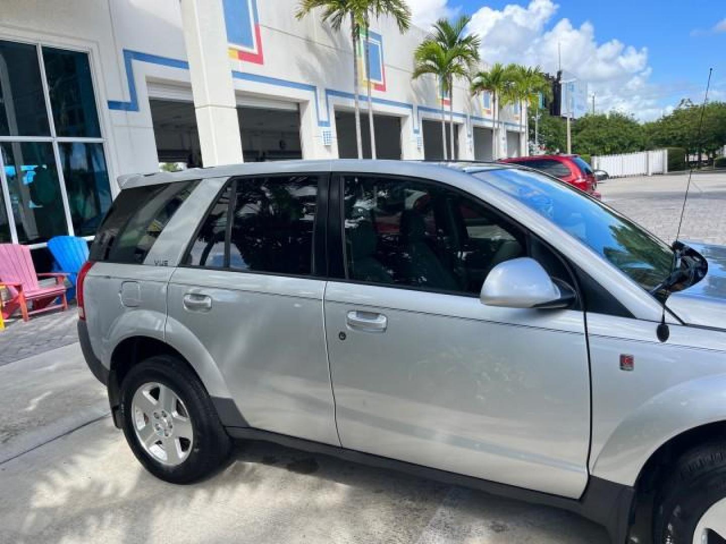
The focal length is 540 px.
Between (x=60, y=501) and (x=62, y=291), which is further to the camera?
(x=62, y=291)

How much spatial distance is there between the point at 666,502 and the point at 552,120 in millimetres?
60866

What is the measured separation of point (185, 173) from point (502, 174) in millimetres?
1822

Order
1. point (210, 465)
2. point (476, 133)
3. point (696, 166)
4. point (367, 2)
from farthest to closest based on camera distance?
point (476, 133) > point (367, 2) > point (696, 166) > point (210, 465)

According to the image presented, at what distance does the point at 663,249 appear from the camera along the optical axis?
106 inches

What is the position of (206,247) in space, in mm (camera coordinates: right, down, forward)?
(-848, -133, 2953)

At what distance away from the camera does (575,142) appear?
52750 mm

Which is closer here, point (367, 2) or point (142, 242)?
point (142, 242)

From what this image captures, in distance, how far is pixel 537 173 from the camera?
10.0ft

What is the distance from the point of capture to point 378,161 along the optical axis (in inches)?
105

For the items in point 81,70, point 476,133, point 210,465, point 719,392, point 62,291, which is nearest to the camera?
point 719,392

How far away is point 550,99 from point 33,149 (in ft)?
125

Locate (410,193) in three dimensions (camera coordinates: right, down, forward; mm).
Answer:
(219, -363, 2504)

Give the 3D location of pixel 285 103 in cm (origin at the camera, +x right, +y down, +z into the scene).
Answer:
(-201, -439, 1415)

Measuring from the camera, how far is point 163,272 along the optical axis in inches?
119

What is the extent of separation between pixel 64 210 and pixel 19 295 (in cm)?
233

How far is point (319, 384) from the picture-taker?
2562 millimetres

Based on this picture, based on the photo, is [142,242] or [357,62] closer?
[142,242]

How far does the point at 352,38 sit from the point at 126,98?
7.04 m

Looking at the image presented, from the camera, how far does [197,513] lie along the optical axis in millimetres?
2875

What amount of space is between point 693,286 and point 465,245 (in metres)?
0.89

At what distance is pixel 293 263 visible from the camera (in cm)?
267

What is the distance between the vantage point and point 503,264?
2010mm
